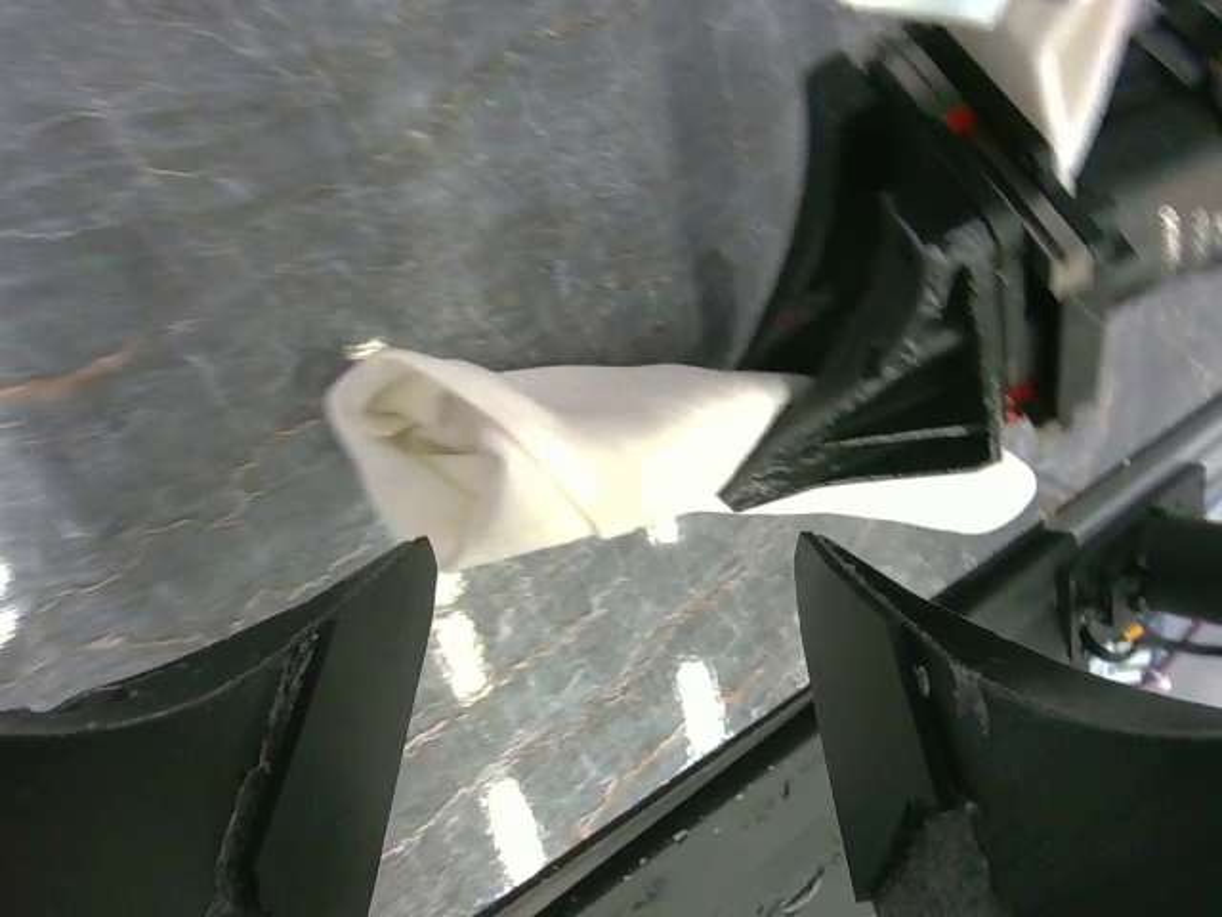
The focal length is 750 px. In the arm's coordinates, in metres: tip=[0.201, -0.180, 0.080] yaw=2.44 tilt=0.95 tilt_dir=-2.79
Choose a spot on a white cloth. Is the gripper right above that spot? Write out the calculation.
White cloth: pixel (499, 467)
Going straight down, the gripper lands at: (539, 530)
Error right in the picture ≈ -0.010 m
Error up in the picture ≈ 0.015 m
Picture right, in the arm's axes = (cos(yaw), sin(yaw)) = (cos(2.44), sin(2.44)) = (-0.764, 0.645)
Picture up, in the arm's axes = (-sin(yaw), cos(yaw)) = (-0.645, -0.764)
Move = error right × picture right + error up × picture up = -0.010 × (-0.764, 0.645) + 0.015 × (-0.645, -0.764) = (-0.002, -0.018) m
Goal = tip + move = (0.201, -0.180) + (-0.002, -0.018) = (0.199, -0.198) m
Distance to move = √((-0.002)² + (-0.018)²) = 0.018 m
Lined up (within 0.02 m)? 0.018 < 0.02, so yes
